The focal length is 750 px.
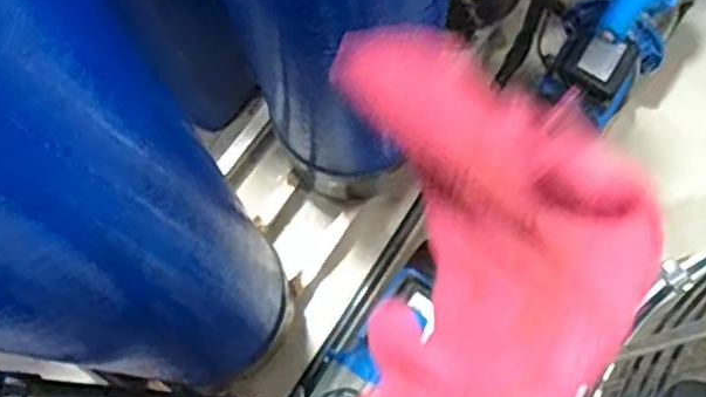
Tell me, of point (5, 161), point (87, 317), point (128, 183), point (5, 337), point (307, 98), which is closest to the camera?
point (5, 161)

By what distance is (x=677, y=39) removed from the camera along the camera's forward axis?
57.65 inches

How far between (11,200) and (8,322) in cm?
11.0

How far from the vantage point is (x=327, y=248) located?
1303mm

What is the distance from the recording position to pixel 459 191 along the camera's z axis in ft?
1.386

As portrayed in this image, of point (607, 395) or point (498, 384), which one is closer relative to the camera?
point (498, 384)

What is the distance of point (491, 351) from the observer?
0.381 meters

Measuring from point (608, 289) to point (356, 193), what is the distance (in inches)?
34.52

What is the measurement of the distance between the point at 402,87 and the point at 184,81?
845mm

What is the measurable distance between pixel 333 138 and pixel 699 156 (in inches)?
26.82

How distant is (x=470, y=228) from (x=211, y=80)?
2.866 ft

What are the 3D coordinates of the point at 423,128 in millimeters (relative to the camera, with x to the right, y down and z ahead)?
(40, -40, 427)

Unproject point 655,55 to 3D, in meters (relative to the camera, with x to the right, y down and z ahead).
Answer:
(0.495, -0.234, 1.210)

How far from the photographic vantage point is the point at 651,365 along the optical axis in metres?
0.815

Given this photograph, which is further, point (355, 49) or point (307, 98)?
point (307, 98)

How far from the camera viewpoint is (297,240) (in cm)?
133.9

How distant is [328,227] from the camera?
4.282ft

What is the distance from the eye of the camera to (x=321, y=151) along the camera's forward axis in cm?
116.4

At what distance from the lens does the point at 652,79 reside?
1424 mm

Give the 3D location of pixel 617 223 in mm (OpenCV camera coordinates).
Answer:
(149, 14, 415)

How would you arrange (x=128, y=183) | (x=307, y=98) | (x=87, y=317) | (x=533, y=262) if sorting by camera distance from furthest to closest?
1. (x=307, y=98)
2. (x=128, y=183)
3. (x=87, y=317)
4. (x=533, y=262)

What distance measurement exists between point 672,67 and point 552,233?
1.182m
